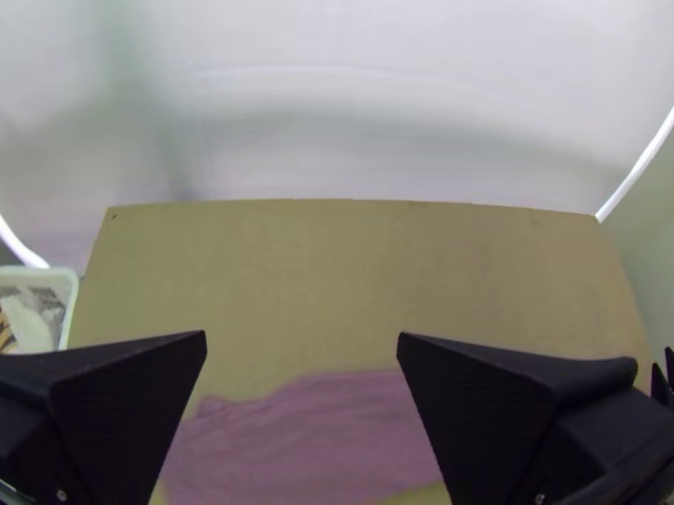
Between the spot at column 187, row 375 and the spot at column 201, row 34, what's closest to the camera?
spot at column 187, row 375
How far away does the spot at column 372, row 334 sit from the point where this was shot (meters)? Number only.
0.443
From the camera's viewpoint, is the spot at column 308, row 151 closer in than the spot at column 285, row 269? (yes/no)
no
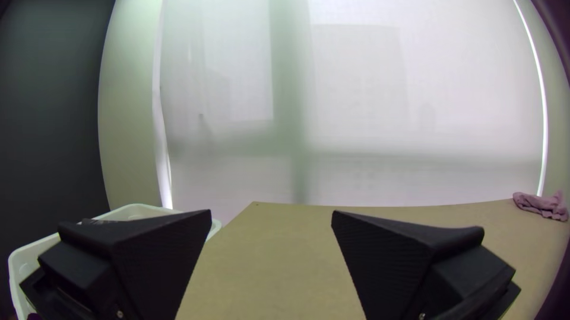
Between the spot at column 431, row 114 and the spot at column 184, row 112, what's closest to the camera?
spot at column 431, row 114
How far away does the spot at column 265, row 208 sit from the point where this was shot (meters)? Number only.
0.563
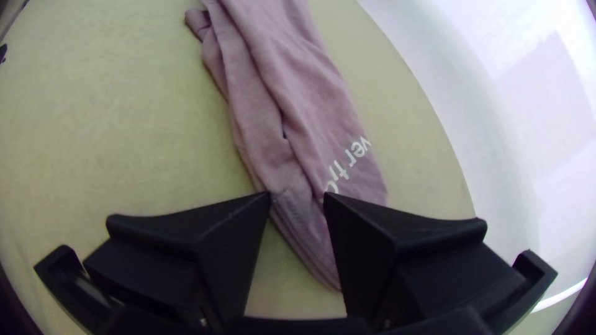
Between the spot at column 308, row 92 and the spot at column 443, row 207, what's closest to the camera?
spot at column 308, row 92
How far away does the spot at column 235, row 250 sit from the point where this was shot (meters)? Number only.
0.064
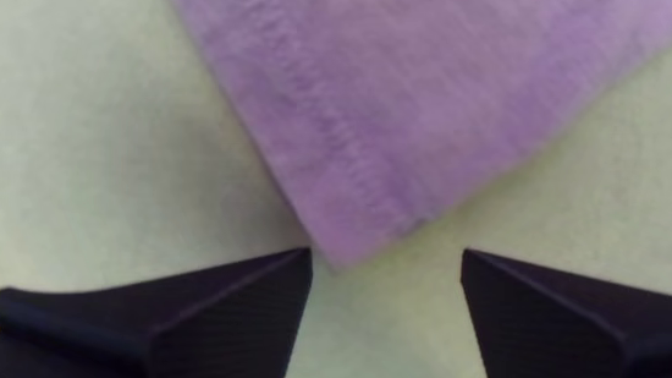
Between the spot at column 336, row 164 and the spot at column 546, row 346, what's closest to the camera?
spot at column 546, row 346
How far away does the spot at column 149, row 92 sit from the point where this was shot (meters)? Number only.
0.107
